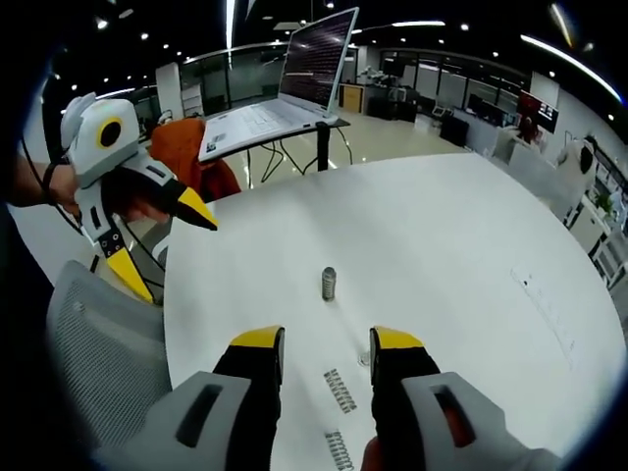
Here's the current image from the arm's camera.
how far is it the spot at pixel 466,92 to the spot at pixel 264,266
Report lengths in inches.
222.0
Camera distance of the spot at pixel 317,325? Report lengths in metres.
0.234
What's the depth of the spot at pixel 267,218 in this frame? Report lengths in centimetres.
37.3
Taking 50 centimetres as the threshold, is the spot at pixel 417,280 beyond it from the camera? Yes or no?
no
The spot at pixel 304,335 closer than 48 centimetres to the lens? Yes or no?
yes
